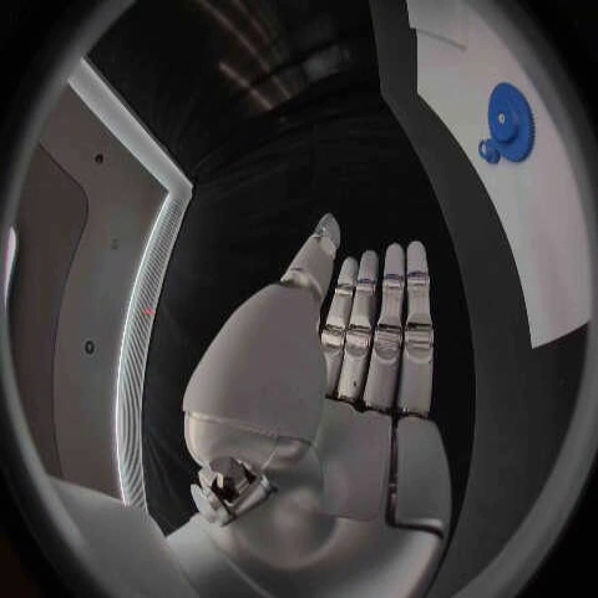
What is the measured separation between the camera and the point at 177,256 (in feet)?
3.72

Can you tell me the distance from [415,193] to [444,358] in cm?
53.9

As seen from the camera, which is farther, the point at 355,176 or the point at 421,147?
the point at 355,176

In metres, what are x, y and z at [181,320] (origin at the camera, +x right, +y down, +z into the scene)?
(-0.767, 0.111, 0.922)

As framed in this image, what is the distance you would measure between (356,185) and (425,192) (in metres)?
0.31

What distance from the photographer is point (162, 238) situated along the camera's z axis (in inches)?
44.67

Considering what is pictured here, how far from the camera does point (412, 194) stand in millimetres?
582

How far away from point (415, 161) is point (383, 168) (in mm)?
178

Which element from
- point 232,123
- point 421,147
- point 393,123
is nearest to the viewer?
point 421,147

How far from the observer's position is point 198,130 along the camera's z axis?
3.134ft

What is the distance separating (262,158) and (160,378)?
4.692 feet

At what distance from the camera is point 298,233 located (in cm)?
74.1

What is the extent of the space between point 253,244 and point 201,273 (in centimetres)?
40.5

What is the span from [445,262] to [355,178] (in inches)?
19.29

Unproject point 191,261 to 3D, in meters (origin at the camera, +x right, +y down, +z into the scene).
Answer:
(-0.765, -0.211, 1.024)

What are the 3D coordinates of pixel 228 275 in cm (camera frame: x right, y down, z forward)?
(-38.2, -9.7, 84.1)

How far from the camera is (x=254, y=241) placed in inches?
32.67

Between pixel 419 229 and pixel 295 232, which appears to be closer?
pixel 419 229

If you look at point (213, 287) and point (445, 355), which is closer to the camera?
point (445, 355)

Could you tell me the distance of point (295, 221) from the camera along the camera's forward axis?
2.506 feet

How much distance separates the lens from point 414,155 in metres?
0.61

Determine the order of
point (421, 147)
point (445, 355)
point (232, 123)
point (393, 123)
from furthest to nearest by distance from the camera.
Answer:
point (232, 123)
point (393, 123)
point (445, 355)
point (421, 147)

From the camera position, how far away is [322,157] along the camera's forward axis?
2.651 feet
